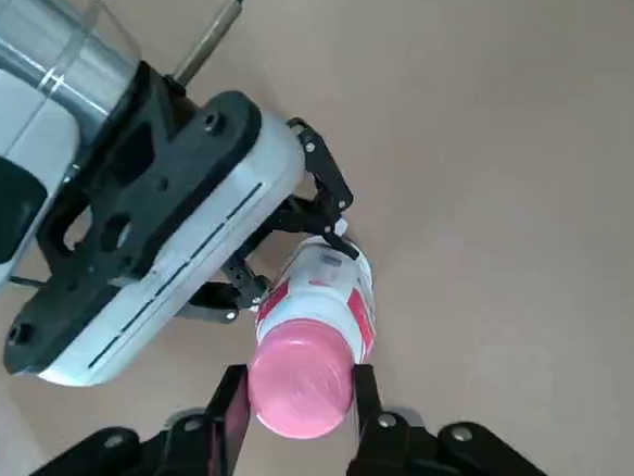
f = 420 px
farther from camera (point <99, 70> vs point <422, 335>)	point <422, 335>
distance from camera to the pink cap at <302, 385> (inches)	5.4
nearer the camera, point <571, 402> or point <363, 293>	point <363, 293>
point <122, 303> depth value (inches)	5.3
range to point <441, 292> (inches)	13.2
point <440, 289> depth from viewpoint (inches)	13.2
